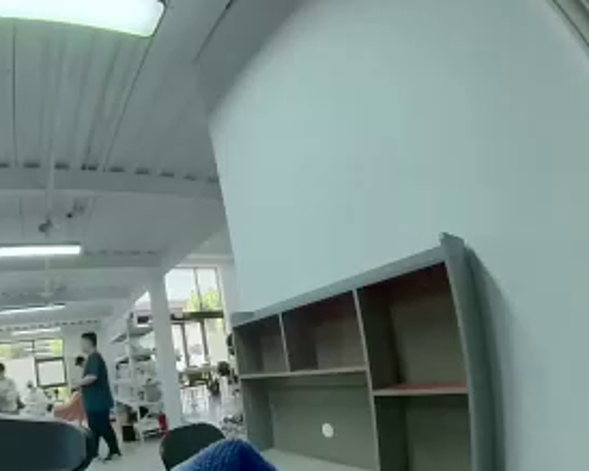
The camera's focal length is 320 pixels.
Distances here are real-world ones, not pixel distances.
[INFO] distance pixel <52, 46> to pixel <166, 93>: 85 cm.
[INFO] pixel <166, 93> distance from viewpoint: 224 cm.
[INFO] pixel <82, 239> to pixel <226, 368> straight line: 270 cm.
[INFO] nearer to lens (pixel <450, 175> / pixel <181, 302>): Pixel <450, 175>.
